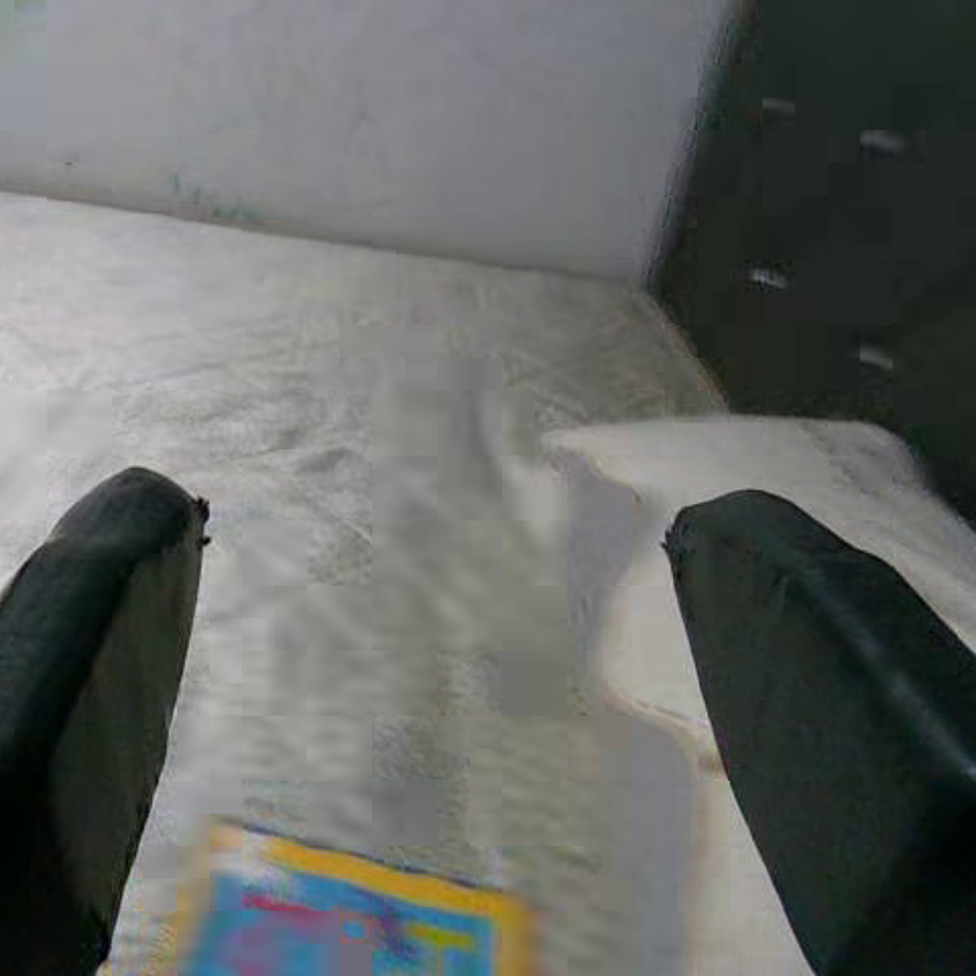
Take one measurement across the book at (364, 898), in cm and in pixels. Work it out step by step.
Actual size ≈ 19.3 cm
Edge pixels: (179, 898), (515, 898)
Apparent size = 515 - 179 = 336 px
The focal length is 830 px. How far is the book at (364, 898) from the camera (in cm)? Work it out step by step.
Distance from the camera = focal length × actual size / apparent size = 830 × 19.3 / 336 = 47.7 cm
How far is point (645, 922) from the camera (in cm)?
41.2
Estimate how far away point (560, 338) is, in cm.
121.5
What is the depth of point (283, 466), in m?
0.837
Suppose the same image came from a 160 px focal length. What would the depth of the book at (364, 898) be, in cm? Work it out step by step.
Distance from the camera = focal length × actual size / apparent size = 160 × 19.3 / 336 = 9.2 cm
